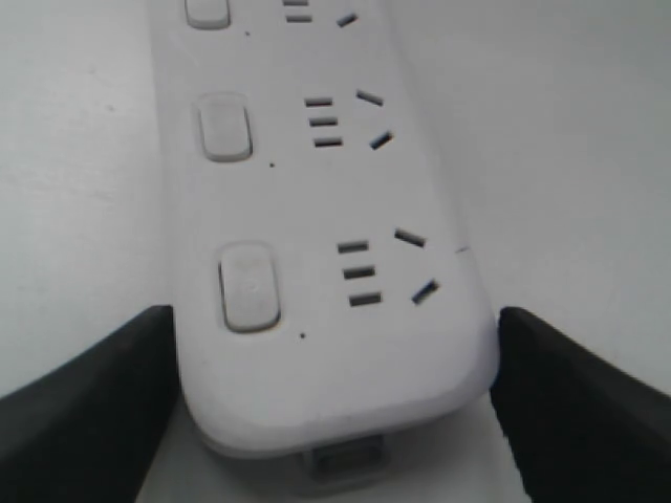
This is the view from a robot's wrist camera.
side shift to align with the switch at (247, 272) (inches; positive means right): -0.8
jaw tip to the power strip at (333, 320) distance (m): 0.016
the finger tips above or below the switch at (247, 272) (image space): below
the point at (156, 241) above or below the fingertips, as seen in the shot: above
